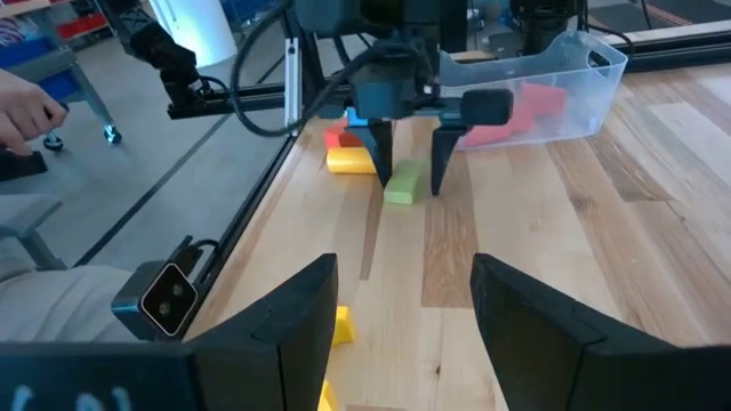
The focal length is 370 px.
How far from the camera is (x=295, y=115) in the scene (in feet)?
1.781

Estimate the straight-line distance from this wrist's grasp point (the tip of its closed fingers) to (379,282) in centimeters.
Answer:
19.8

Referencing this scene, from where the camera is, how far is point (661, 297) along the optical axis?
251 mm

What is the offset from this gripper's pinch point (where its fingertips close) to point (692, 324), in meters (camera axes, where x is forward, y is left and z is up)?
(0.124, -0.195, -0.056)

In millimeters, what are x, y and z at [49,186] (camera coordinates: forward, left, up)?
(2401, 2100, 136)

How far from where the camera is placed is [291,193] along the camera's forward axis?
1.397ft

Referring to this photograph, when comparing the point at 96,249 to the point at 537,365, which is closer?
the point at 537,365

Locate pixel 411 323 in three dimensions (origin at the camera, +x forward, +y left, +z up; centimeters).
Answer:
(26.8, -3.0, -8.4)

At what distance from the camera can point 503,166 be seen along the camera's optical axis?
1.312 ft

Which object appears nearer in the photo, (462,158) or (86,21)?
(462,158)

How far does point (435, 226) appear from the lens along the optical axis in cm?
34.3

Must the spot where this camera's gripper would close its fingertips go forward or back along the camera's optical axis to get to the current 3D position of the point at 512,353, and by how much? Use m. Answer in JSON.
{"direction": "back", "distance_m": 0.029}

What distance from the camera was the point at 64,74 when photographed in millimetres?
2501

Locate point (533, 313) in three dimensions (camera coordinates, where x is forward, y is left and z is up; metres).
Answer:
(0.071, -0.032, -0.020)

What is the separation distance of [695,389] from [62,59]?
328.7 centimetres

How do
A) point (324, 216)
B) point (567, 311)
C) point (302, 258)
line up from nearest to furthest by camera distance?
point (567, 311), point (302, 258), point (324, 216)

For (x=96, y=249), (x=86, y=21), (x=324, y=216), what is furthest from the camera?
(x=86, y=21)

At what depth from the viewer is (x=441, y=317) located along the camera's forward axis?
26.7cm

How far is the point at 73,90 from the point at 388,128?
10.209 feet

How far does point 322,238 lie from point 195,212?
1.764 metres

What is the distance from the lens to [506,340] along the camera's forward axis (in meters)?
0.082

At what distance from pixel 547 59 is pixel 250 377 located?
56.9 centimetres

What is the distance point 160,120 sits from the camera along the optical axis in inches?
119.63

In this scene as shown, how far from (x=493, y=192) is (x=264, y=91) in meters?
0.465

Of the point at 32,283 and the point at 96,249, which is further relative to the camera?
the point at 96,249

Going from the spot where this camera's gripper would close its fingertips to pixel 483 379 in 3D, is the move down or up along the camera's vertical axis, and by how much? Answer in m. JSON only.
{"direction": "down", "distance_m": 0.088}

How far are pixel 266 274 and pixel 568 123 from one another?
354 millimetres
